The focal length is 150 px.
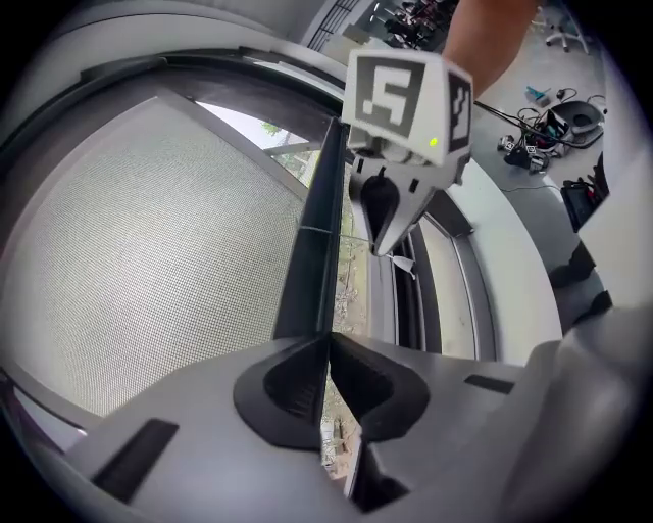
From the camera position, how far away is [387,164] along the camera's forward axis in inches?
4.97

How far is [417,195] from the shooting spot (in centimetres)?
11.7

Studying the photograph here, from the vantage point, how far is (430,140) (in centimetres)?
6.1

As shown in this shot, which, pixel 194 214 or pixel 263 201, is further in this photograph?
pixel 263 201

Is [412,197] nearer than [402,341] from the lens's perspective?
Yes

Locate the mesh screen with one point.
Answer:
(153, 236)

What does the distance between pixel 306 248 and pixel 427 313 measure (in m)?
0.171

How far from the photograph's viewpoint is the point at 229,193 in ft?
1.212

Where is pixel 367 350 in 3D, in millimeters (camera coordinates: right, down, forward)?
(24, 51, 77)

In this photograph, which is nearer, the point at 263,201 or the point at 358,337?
the point at 358,337

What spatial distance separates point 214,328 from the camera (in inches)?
10.70

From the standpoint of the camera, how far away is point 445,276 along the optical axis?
25.40 inches

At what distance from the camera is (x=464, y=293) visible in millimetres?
627

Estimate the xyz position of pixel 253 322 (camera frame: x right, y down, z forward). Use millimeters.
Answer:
(-173, 152, 340)

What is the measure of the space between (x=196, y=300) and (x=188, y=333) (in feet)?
0.227

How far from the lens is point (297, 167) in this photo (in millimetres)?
499

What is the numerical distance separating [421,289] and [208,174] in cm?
54.4

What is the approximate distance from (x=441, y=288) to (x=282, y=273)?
702 mm
